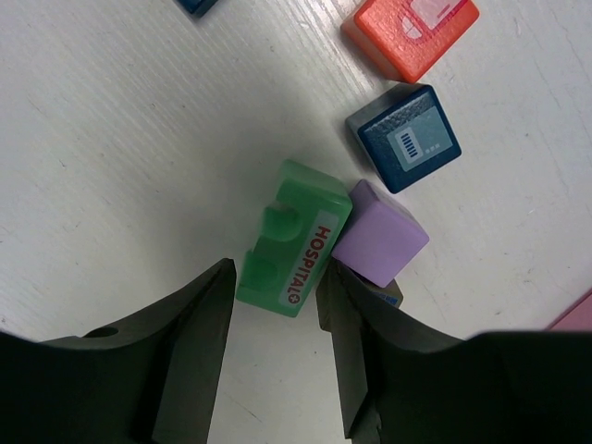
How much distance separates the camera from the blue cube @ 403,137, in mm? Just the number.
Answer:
129
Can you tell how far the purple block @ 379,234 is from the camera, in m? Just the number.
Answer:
0.145
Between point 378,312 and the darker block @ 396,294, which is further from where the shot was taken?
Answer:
darker block @ 396,294
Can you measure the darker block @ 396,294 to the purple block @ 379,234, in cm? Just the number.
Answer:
3.2
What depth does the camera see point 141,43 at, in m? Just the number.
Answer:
0.141
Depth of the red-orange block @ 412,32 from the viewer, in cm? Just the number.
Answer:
11.5
